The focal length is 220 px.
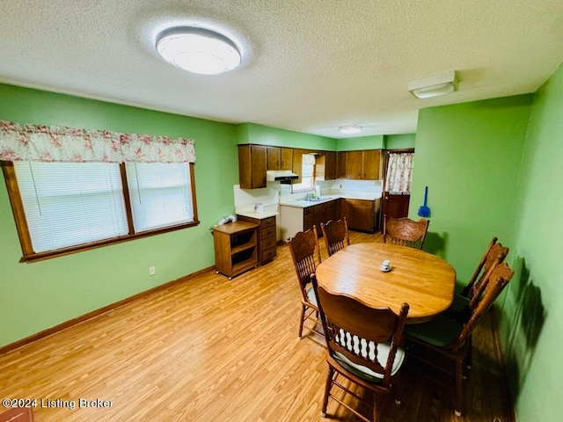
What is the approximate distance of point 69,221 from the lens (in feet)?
7.41

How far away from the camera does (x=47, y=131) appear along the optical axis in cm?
202

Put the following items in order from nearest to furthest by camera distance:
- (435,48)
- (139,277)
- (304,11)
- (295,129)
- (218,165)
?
(304,11), (435,48), (139,277), (218,165), (295,129)

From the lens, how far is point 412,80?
1791 millimetres

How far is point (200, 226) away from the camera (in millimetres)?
3381

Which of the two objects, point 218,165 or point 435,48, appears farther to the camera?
point 218,165

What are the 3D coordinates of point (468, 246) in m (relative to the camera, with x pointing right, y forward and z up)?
(2.22, 2.62, -0.42)

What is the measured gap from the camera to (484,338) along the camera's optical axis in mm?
2107

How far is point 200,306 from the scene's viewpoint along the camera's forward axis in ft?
8.71

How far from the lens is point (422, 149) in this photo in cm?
279

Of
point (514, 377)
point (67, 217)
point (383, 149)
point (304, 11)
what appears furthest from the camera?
point (383, 149)

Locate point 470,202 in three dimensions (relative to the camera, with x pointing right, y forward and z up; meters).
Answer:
(2.19, 2.56, 0.10)

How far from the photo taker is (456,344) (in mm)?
1418

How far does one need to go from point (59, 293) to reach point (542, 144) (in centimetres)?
457

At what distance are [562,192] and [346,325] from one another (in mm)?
1520

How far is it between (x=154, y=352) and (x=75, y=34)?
93.3 inches

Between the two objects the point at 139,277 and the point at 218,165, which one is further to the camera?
the point at 218,165

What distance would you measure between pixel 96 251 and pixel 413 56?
3.37 m

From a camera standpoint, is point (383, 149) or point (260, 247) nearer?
point (260, 247)

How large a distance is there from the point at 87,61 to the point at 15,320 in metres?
2.39

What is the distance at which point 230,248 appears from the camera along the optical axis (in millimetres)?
3281

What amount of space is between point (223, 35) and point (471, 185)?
2.90 m

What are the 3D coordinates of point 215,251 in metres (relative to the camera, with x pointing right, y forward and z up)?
(-1.07, 3.55, -0.66)
